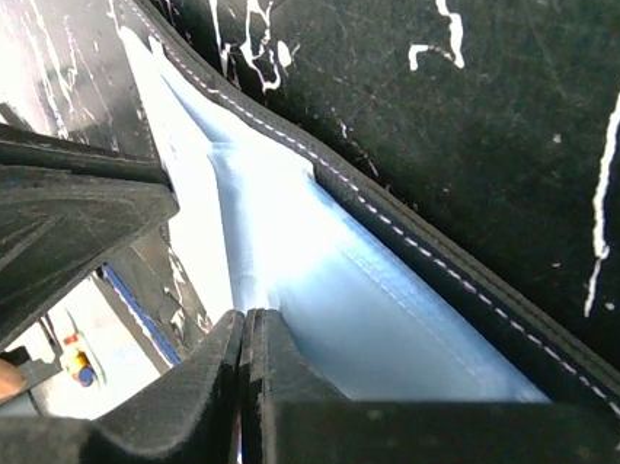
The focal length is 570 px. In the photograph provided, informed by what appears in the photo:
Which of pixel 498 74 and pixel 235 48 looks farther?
pixel 235 48

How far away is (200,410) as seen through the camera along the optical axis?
77 mm

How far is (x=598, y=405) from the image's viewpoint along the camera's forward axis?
8.0cm

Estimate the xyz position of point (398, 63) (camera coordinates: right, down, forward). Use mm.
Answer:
(13, -26, 90)

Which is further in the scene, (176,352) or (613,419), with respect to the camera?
(176,352)

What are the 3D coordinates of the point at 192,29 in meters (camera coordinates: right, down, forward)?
(-0.029, -0.049, 0.140)

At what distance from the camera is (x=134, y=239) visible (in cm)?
18.0

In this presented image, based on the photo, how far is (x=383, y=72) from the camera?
93mm

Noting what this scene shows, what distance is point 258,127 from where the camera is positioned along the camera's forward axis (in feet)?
0.396

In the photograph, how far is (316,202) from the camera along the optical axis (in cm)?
11.1

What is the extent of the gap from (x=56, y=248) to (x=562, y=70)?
146 mm

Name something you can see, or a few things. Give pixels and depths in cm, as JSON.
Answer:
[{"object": "card holder", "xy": [393, 313], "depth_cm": 10.4}]

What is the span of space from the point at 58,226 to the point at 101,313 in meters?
0.379

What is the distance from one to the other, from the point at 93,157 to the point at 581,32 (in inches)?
5.38

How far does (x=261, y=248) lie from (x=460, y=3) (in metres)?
0.073

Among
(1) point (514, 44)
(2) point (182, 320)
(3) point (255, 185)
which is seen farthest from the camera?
(2) point (182, 320)

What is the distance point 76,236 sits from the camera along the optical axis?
0.551ft

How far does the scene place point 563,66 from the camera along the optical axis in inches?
2.73
